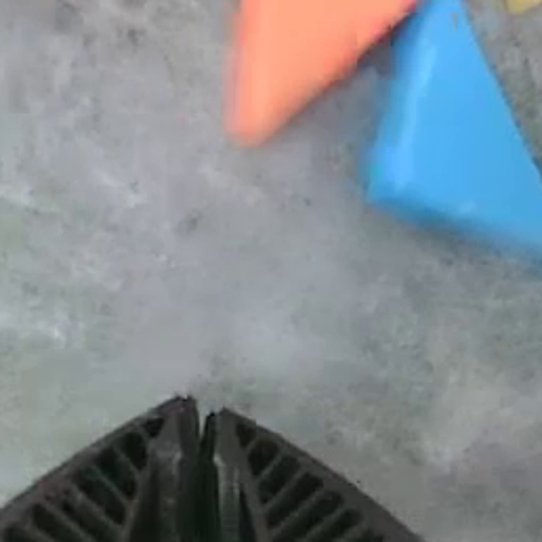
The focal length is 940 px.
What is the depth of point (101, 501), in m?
0.109
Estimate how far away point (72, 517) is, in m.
0.104
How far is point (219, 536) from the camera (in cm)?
11.5
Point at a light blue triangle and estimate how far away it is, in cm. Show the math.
Location: (446, 146)
Opposite edges: (367, 189), (515, 121)
Span in pixels = sqrt((515 - 367)^2 + (189 - 121)^2) = 163 px
Physical span ≈ 2.4 cm
Distance = focal length * physical span / span in pixels = 940 * 2.4 / 163 = 13.8 cm
